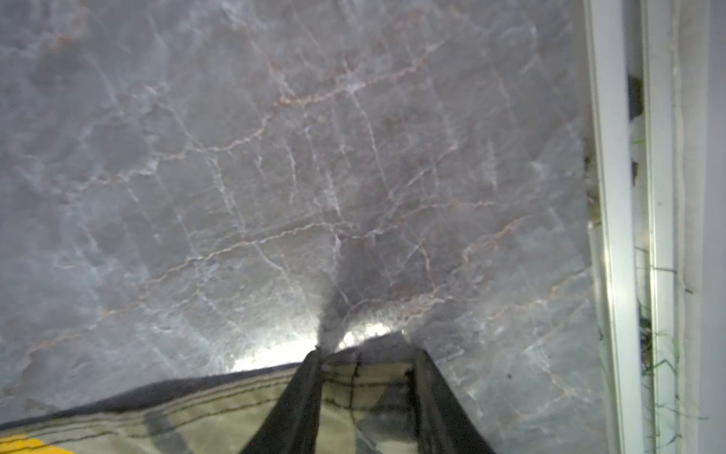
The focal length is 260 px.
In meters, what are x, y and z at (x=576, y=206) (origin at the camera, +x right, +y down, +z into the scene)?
(0.063, -0.006, 0.076)

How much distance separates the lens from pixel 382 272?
88mm

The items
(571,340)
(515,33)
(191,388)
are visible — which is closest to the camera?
(515,33)

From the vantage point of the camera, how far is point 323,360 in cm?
10.2

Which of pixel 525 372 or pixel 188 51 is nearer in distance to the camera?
pixel 188 51

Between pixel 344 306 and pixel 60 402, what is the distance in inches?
5.65

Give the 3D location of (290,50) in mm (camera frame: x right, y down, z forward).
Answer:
(-20, -45, 69)

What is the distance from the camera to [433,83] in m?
0.07

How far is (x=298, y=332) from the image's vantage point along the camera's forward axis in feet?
0.32

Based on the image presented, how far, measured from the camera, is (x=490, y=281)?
85mm

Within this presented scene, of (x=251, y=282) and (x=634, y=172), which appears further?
(x=634, y=172)

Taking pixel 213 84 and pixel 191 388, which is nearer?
pixel 213 84

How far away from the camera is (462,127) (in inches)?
2.82

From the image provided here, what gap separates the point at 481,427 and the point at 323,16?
0.14 m

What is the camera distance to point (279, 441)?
2.43 inches

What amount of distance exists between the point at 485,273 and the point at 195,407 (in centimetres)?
12.7

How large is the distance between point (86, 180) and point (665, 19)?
21.9cm

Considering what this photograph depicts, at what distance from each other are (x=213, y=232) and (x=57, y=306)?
0.08 meters

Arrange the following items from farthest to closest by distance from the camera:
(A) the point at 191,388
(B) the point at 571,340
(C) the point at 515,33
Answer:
(A) the point at 191,388 > (B) the point at 571,340 > (C) the point at 515,33

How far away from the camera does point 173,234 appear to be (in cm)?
9.0

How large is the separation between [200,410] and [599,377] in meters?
0.15

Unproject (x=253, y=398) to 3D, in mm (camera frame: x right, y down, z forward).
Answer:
(-45, 65, 108)

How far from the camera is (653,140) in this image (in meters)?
0.11
